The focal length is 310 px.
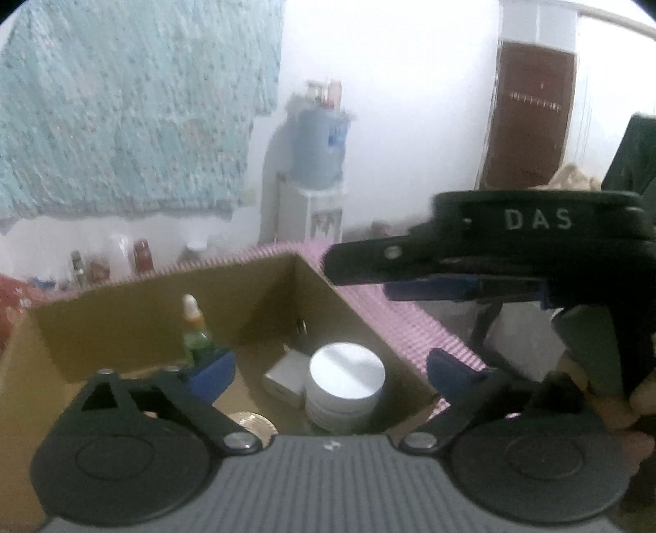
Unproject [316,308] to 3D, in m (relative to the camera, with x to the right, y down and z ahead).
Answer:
(-0.015, 0.028, 0.298)

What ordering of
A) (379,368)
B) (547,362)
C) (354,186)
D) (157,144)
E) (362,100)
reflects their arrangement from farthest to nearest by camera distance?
(354,186), (362,100), (157,144), (547,362), (379,368)

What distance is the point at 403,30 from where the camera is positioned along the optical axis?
4.715ft

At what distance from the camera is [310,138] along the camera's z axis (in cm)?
134.4

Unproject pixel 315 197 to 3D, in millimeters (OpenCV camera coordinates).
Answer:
(-74, -394, 1436)

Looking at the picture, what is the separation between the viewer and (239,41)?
1.030m

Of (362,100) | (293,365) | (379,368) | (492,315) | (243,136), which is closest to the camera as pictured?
(379,368)

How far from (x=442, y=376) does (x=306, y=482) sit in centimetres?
8.1

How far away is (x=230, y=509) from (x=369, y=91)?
6.268ft

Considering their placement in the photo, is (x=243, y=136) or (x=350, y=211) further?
(x=350, y=211)

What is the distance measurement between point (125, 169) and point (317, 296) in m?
1.223

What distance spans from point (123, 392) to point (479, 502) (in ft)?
0.310

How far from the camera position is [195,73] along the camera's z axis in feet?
3.292

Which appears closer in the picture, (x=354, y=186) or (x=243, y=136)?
(x=243, y=136)

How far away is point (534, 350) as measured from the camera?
59.1 centimetres

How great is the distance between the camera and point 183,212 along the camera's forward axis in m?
1.291

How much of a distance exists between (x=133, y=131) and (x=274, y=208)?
0.841 metres

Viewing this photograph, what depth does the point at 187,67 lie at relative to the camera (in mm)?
968

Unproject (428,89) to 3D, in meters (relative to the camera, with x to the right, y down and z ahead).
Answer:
(0.682, -1.336, 1.783)

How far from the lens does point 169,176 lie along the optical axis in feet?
3.841

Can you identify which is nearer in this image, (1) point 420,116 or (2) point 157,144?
(2) point 157,144

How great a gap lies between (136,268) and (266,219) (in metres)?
0.725

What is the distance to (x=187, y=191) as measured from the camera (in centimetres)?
125.5
